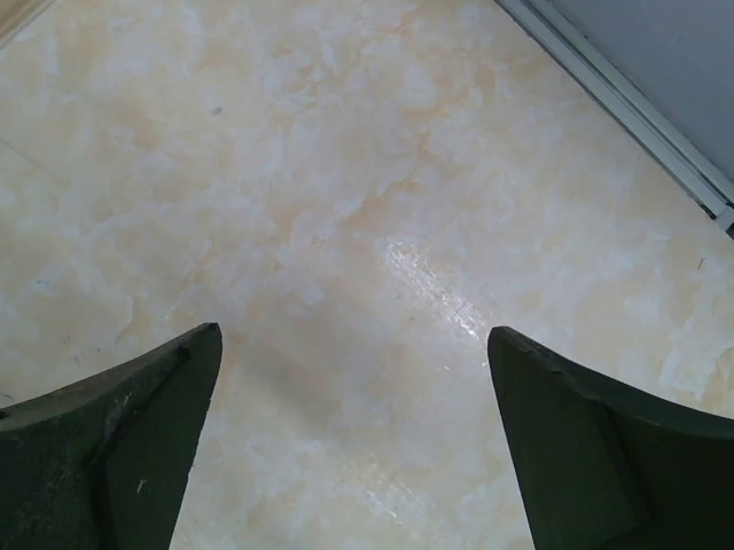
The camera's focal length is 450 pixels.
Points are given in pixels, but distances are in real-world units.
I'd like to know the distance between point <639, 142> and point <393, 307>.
Estimated: 188 mm.
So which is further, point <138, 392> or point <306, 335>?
Point <306, 335>, by depth.
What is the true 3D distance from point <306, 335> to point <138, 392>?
Looks like 160 mm.
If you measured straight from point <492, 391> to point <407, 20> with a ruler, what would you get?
228 mm
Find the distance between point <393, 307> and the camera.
Close to 261 mm.
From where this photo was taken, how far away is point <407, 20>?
Roughly 270 mm from the viewpoint.
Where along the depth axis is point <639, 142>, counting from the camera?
Approximately 281 mm.
